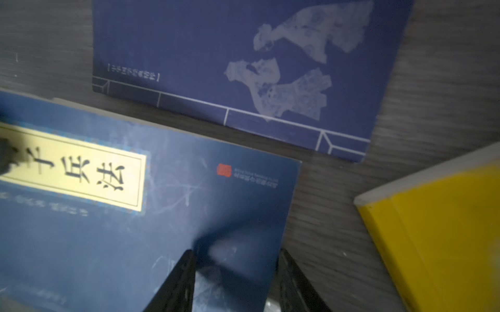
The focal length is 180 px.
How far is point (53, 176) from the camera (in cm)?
9.2
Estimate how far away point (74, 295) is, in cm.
9.9
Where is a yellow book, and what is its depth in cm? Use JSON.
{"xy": [431, 216], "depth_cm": 6.2}
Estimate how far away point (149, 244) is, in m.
0.090
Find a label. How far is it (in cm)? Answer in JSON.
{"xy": [61, 165], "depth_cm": 9.1}
